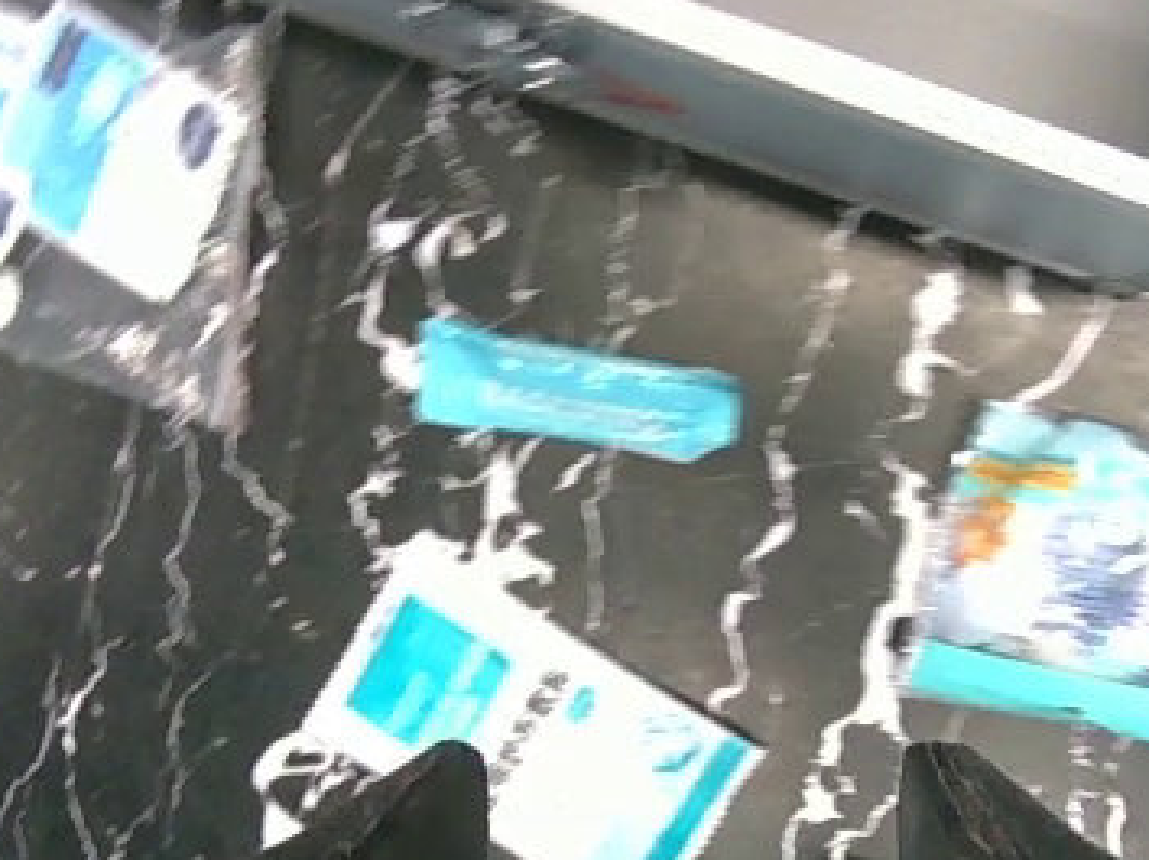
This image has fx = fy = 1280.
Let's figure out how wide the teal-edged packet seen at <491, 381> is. 2.1 centimeters.
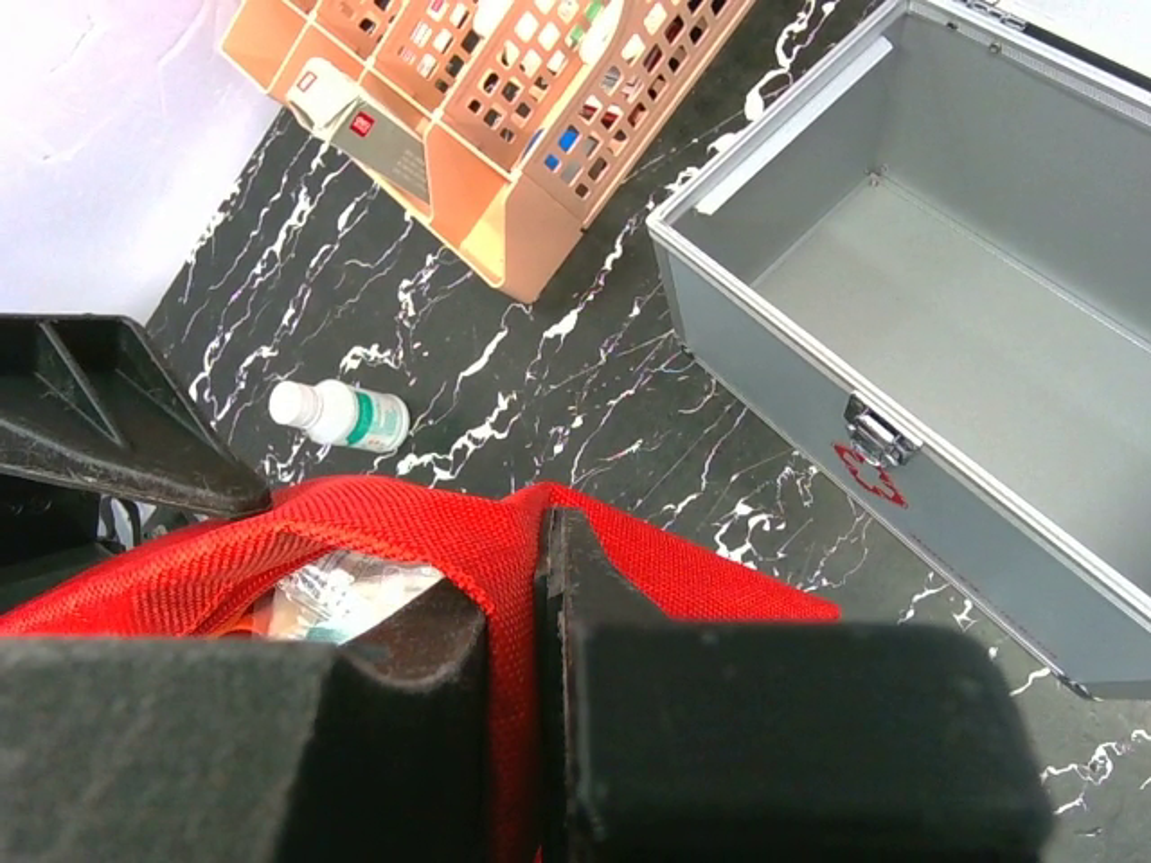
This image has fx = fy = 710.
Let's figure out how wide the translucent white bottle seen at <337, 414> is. 4.3 centimeters.
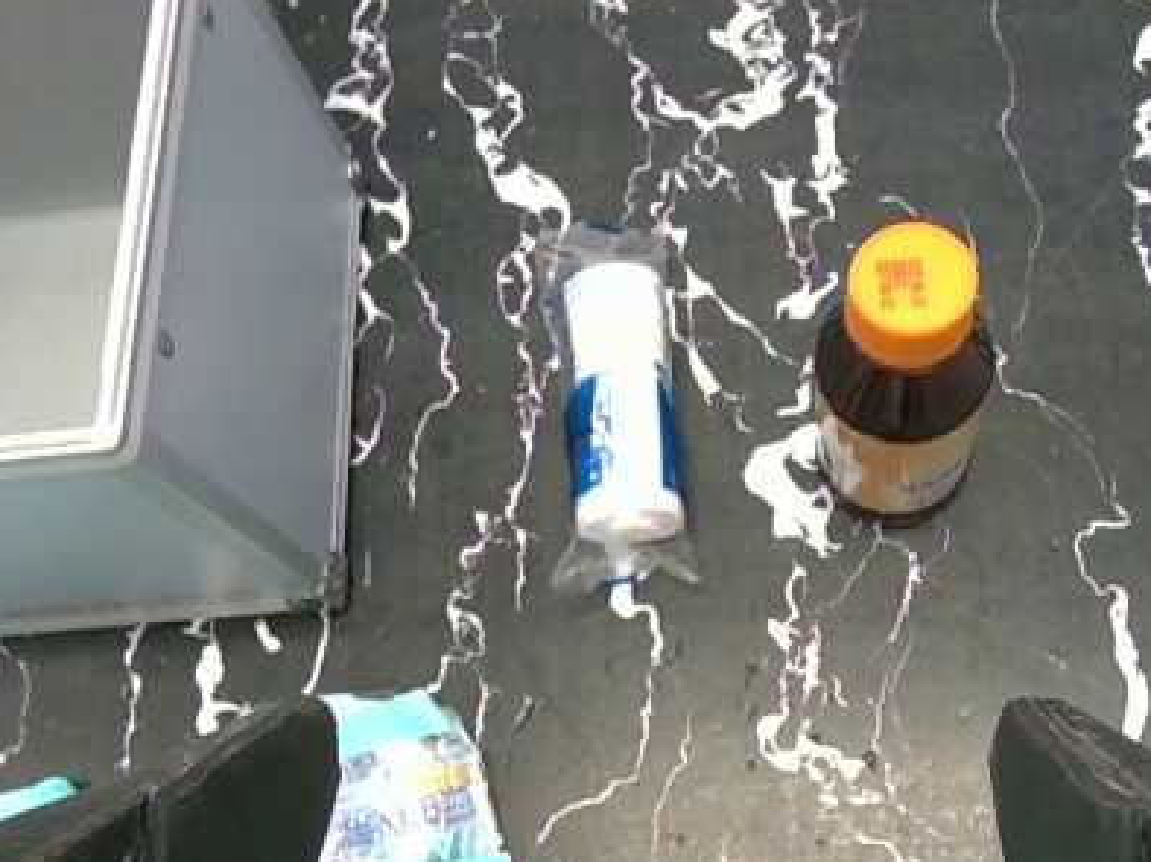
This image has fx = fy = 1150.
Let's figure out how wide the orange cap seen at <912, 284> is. 2.8 centimeters.
